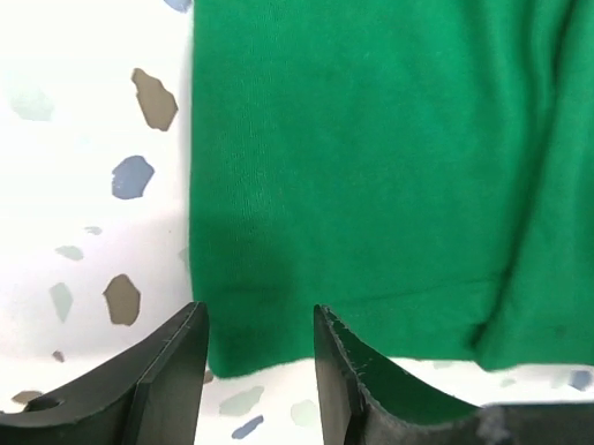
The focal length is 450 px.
Q1. Which one is more distant from the lens: the spot at <269, 238> or the spot at <225, 63>? Format: JSON
A1. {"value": "spot at <269, 238>"}

Q2. How far away does the spot at <38, 288> sit from the point where this was shot in cm? Format: JSON
A2. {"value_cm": 15.0}

Q3. i need the depth for the spot at <329, 121>
Answer in cm. Format: JSON
A3. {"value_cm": 15.4}

